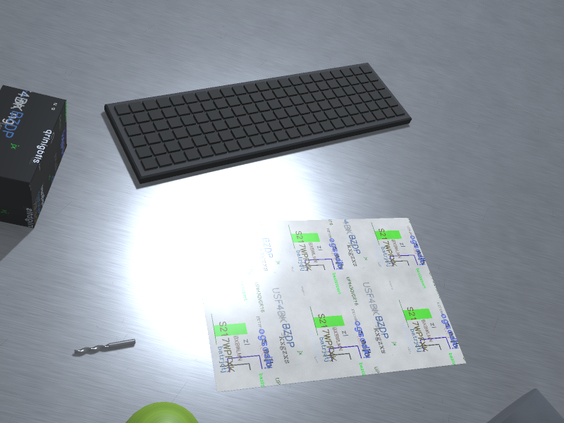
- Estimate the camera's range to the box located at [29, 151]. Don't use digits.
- sixty-six centimetres
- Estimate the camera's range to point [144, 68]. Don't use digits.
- ninety centimetres
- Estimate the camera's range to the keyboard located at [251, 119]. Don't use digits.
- eighty-seven centimetres
